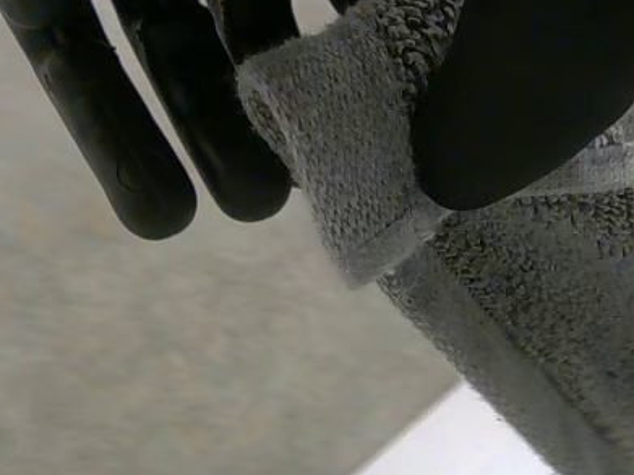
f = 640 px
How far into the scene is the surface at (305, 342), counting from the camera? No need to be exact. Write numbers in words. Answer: Seven hundred twenty-three millimetres
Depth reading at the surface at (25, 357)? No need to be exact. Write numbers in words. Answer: Six hundred sixty millimetres
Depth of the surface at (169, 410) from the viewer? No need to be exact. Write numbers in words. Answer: Six hundred ninety millimetres
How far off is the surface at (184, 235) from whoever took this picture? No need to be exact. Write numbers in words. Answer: Six hundred ninety-seven millimetres
